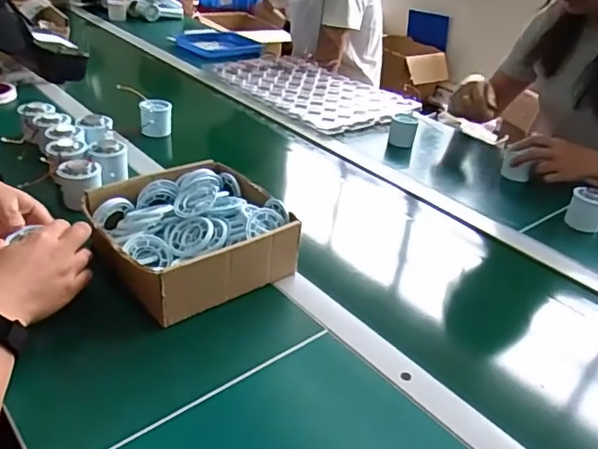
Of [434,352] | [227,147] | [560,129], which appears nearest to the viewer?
[560,129]

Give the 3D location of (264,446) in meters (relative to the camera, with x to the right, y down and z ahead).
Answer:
(-0.035, 0.226, 0.554)

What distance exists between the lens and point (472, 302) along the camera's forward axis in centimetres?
127.0

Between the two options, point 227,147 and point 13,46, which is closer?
point 13,46

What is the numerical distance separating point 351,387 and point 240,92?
86.5 cm

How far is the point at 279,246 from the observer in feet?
2.081

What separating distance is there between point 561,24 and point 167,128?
809 mm

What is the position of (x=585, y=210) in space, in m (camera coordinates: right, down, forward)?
(0.449, -0.023, 0.856)

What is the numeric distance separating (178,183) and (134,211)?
0.226 ft

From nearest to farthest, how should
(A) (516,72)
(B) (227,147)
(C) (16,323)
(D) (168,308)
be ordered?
(C) (16,323) → (D) (168,308) → (A) (516,72) → (B) (227,147)

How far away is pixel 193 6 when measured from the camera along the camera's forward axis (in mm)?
2711

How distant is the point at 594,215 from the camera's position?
85.1 centimetres

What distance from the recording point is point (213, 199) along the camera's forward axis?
0.679 meters

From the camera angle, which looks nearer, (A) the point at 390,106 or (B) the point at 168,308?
(B) the point at 168,308

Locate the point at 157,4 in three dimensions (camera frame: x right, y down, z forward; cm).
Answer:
(-49.4, -76.9, 190.4)

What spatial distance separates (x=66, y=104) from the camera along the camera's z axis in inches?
50.01

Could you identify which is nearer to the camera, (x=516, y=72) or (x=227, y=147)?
(x=516, y=72)

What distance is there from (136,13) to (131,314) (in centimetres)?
160.7

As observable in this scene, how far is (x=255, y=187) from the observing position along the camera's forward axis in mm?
718

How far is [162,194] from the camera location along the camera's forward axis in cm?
70.2

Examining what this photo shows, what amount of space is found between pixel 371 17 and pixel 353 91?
526mm

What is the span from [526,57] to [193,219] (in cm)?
87.7

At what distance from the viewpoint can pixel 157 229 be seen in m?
0.661
